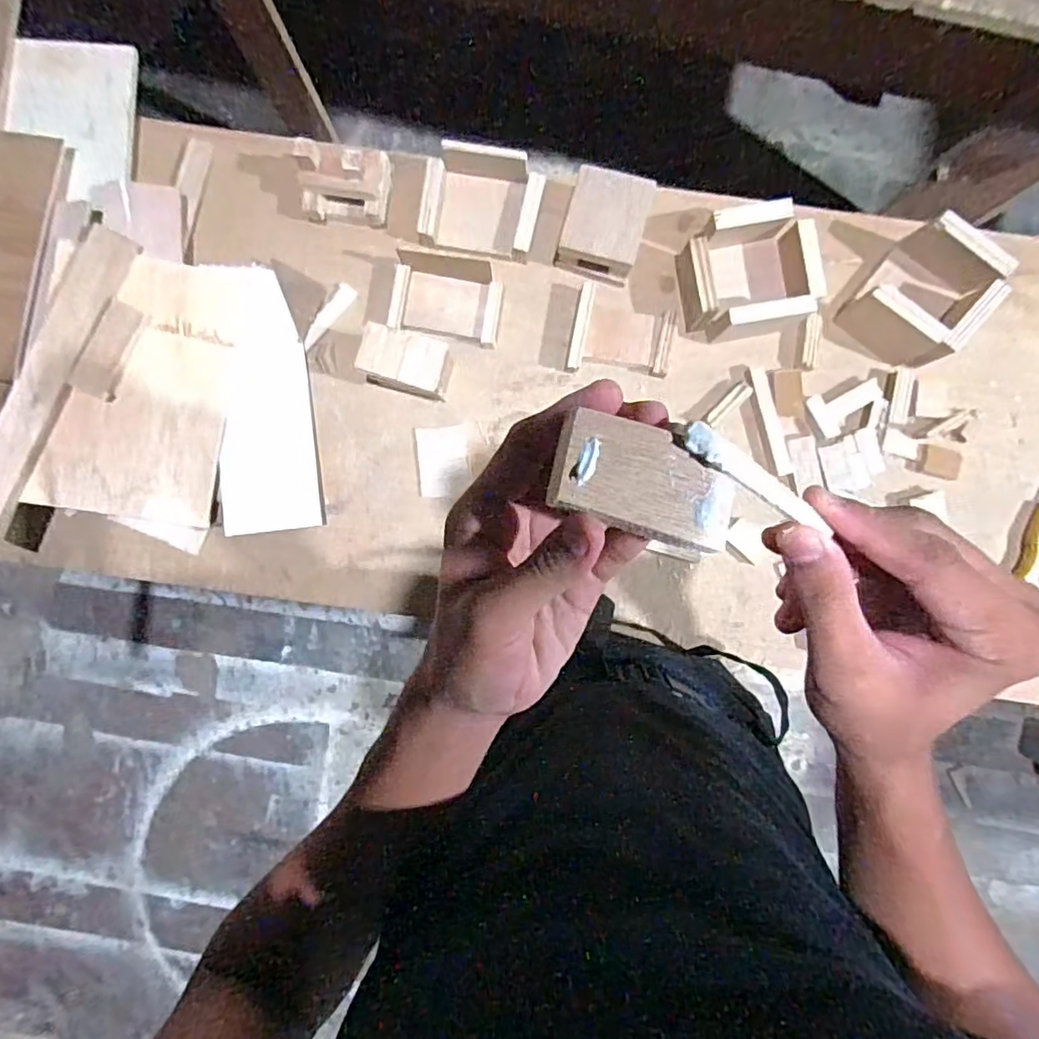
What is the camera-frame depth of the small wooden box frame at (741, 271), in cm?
65.4
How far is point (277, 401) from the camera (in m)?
0.67
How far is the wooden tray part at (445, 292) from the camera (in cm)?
65.9
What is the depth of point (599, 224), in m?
0.62
